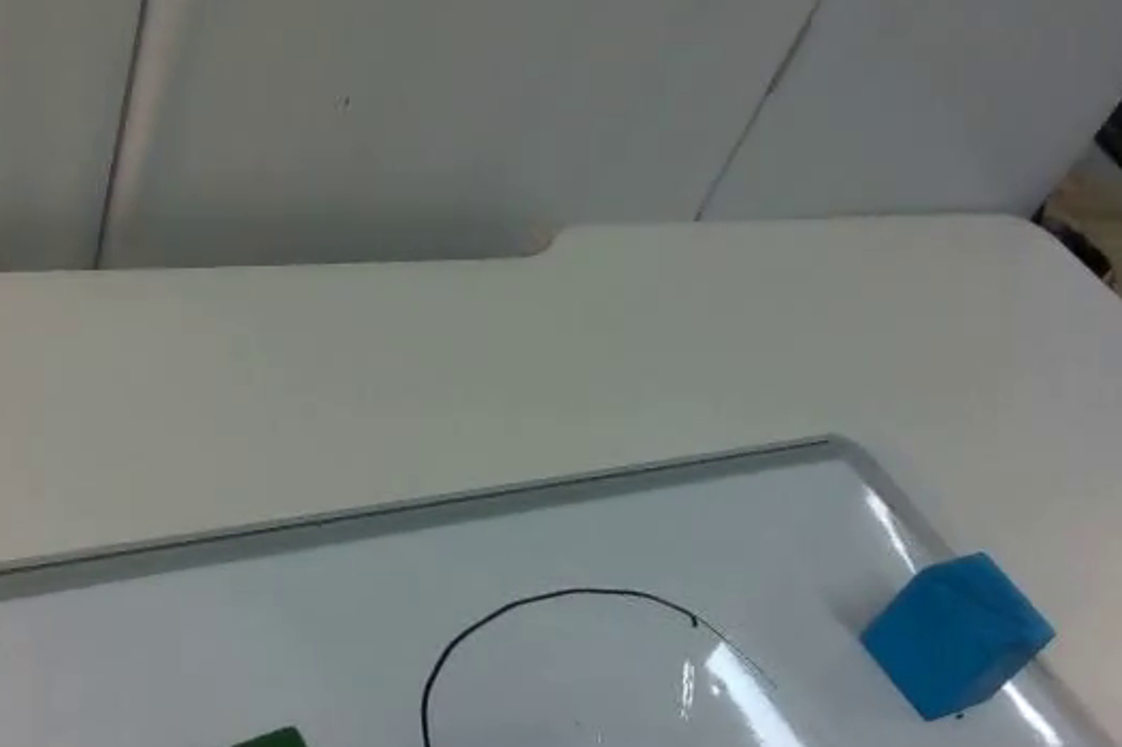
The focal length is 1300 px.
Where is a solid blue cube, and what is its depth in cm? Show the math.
Pixel: (961, 628)
Edges: (898, 686), (1012, 583)
Apparent span = √((1012 - 898)² + (686 - 583)²) = 154 px
True span ≈ 6.8 cm
Distance = focal length · true span / apparent span = 1300 · 6.8 / 154 = 57.4 cm
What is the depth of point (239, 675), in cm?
47.7
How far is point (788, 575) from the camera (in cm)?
62.6
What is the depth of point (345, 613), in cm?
51.5
